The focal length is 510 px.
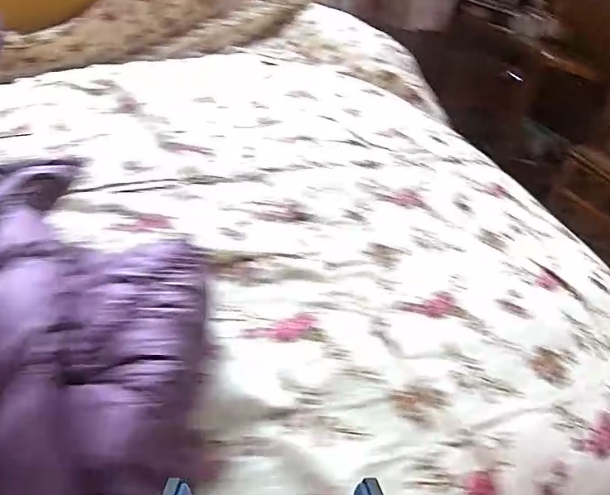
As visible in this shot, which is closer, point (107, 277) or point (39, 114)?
point (107, 277)

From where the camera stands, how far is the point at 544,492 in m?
0.20

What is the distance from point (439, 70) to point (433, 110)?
86.5 centimetres

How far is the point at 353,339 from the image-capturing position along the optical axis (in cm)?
25.4

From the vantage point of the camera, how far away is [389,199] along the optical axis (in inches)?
15.35

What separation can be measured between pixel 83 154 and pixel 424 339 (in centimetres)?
30.4

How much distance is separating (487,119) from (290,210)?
1.45 m

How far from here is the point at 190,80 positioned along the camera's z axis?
544 millimetres

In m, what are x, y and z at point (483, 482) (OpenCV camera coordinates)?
(0.082, 0.100, 0.198)

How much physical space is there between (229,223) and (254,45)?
0.85m

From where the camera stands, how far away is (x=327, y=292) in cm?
28.4

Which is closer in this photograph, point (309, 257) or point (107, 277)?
point (107, 277)

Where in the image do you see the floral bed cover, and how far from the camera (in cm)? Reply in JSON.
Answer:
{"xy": [394, 280], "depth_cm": 30.5}

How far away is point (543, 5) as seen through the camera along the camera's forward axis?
1.70 metres

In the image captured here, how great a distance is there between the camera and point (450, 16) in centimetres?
150.7

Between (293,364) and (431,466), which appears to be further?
(293,364)

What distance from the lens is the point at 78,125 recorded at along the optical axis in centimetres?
43.5

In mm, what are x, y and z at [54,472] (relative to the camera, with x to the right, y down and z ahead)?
(-67, 57, 114)
